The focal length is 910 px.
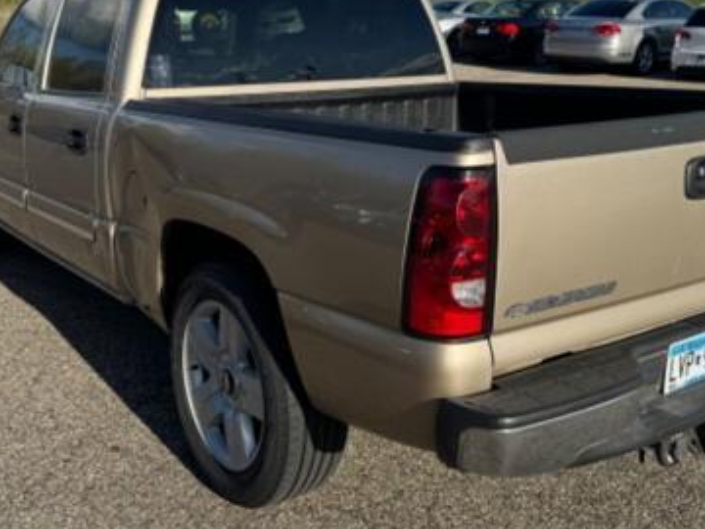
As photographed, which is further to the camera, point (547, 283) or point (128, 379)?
point (128, 379)

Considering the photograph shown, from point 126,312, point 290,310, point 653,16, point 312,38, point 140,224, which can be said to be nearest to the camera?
point 290,310

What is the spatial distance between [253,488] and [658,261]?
1495 mm

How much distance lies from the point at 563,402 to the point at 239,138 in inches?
49.9

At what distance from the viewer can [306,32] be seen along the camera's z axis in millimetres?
4139

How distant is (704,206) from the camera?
274 cm

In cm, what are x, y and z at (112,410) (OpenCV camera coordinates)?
(-104, 63, 397)

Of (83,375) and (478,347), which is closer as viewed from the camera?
(478,347)

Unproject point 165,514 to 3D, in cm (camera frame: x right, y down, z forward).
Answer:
(-65, 86, 320)

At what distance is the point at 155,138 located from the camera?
3.34 meters

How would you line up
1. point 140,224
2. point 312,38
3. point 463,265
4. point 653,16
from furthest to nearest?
point 653,16
point 312,38
point 140,224
point 463,265

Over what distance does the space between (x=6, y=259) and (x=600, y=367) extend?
4.85m

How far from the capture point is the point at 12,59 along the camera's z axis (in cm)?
497

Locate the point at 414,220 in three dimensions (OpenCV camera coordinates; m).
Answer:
(0.15, -0.11, 2.29)

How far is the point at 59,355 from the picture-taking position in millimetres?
4575

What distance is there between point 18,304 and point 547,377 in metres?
3.76

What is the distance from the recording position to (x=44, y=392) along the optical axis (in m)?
4.15

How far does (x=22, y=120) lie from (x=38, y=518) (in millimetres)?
2233

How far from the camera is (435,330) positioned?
92.8 inches

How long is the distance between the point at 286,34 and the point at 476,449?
2381 mm

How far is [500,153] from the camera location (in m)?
2.26

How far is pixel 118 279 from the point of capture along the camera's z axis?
382cm

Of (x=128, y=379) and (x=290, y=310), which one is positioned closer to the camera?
(x=290, y=310)
